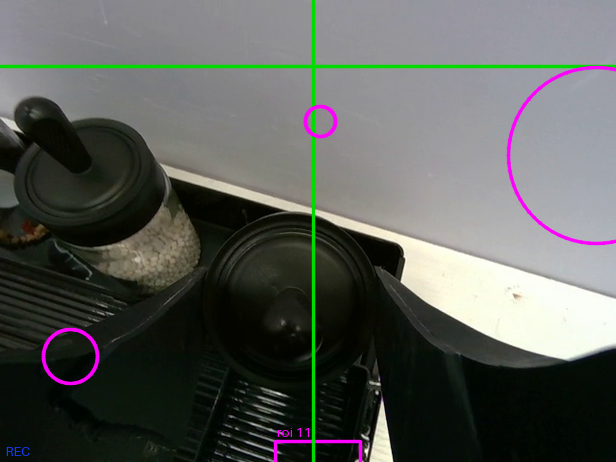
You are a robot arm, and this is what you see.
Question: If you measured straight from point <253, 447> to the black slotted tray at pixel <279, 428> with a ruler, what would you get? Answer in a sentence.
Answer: It comes to 1.8 centimetres.

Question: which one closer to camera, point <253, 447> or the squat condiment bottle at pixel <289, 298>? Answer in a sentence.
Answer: The nearer one is the squat condiment bottle at pixel <289, 298>.

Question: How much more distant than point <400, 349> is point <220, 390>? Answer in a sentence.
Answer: I'd say 10.6 centimetres.

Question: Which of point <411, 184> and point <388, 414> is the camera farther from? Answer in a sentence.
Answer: I'd go with point <411, 184>.

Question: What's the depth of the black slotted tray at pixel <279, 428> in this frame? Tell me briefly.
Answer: Somewhere near 22.3 centimetres.

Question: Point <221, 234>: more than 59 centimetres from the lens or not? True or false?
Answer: false

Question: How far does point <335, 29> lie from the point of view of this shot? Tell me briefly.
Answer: 17.4 centimetres from the camera.

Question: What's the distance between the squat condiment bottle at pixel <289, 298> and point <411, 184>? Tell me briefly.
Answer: Roughly 15.6 centimetres.

